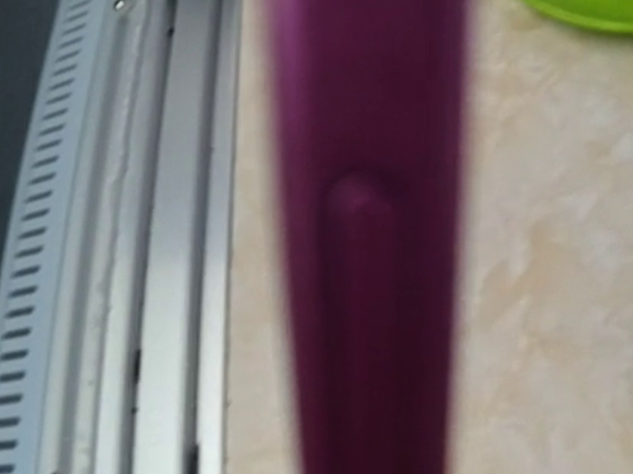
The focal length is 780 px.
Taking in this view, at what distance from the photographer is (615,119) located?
0.967ft

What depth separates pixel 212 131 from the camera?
1.220 ft

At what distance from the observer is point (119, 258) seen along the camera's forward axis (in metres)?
0.353

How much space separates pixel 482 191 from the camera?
30.2 cm

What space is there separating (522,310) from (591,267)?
29 millimetres

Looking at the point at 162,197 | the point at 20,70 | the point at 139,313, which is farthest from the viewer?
the point at 20,70

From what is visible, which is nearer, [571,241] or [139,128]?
[571,241]

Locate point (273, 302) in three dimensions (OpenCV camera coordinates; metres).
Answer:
(-0.017, 0.026, 0.313)

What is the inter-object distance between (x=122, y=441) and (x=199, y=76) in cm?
18.7

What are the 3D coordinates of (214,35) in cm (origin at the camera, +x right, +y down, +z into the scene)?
(-5.5, -10.7, 40.6)

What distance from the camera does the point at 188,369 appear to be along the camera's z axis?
0.313 meters

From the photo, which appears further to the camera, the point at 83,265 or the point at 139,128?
the point at 139,128

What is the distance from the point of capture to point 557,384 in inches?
10.06

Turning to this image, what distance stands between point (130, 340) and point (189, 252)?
4.6 cm

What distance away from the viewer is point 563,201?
0.941ft

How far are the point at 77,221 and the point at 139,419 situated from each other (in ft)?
0.372

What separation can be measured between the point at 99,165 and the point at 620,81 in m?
0.250

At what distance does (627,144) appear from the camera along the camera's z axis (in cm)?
28.8

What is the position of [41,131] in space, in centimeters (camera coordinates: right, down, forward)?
(-15.2, -5.8, 41.8)

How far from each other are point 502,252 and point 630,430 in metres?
0.082

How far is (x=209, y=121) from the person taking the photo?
0.375 meters

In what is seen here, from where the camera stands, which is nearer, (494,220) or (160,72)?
(494,220)

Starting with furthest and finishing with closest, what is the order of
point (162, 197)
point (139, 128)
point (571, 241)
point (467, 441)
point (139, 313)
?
1. point (139, 128)
2. point (162, 197)
3. point (139, 313)
4. point (571, 241)
5. point (467, 441)
